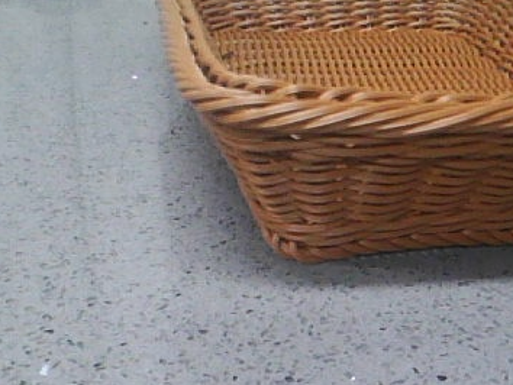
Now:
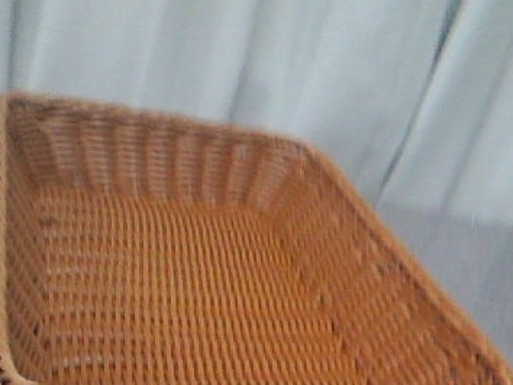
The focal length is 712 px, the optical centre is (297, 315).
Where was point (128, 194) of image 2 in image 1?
[305, 35]
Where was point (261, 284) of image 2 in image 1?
[470, 88]
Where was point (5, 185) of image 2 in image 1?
out of view
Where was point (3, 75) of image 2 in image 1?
out of view
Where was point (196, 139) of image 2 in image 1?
out of view
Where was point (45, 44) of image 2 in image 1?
out of view
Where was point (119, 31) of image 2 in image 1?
out of view
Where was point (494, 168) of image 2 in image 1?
out of view
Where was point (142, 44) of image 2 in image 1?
out of view
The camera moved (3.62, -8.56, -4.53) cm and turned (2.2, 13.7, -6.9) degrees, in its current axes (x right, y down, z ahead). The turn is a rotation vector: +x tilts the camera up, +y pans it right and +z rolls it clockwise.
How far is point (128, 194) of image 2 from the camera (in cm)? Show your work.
Match in image 1: (305, 35)
Lens distortion: small
With the camera's turn undone = (305, 35) rotated by (-2.2, -13.7, 6.9) degrees = (166, 53)
Parallax in y = 53 - 194 = -141 px
Pixels from centre = 53 - 315 = -262 px
Depth = (focal length * move down - pixels from centre * move ahead) / parallax = (712 * (-8.56) - (-262) * (-4.53)) / (-141) = (-6094.72 - 1186.86) / (-141) = -7281.58 / (-141) = 51.6 cm
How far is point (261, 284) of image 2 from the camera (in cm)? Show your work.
Match in image 1: (470, 88)
Lens distortion: small
With the camera's turn undone = (470, 88) rotated by (-2.2, -13.7, 6.9) degrees = (319, 136)
Parallax in y = 136 - 284 = -148 px
Pixels from centre = 136 - 315 = -179 px
Depth = (focal length * move down - pixels from centre * move ahead) / parallax = (712 * (-8.56) - (-179) * (-4.53)) / (-148) = (-6094.72 - 810.87) / (-148) = -6905.59 / (-148) = 46.7 cm
